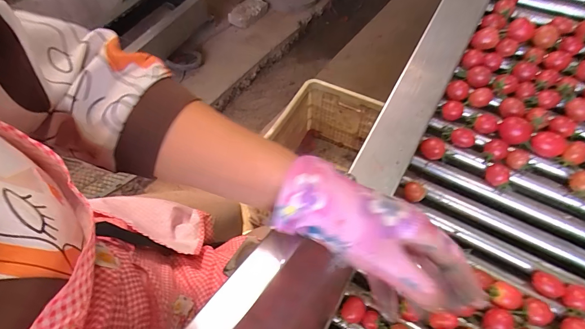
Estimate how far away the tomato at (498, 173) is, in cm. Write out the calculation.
Edge pixels: (484, 174), (510, 174)
Actual span ≈ 3.2 cm
Span in the image = 510 - 484 = 26 px
Focal length ≈ 320 px
Distance = focal length · actual span / span in the image = 320 · 3.2 / 26 = 39.4 cm
